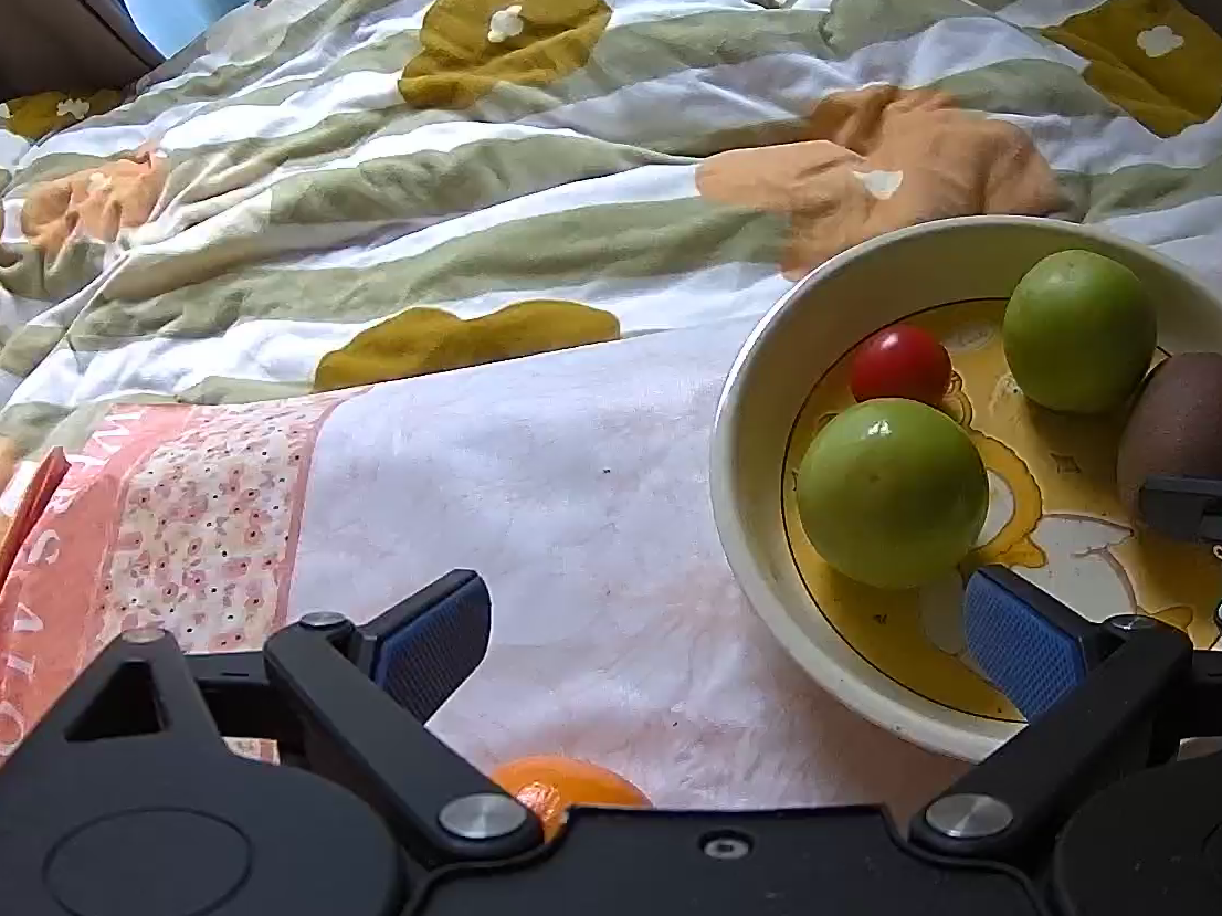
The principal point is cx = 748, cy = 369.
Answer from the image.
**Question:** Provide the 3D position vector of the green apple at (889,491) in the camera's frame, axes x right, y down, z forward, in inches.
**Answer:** (1.7, 1.0, 8.3)

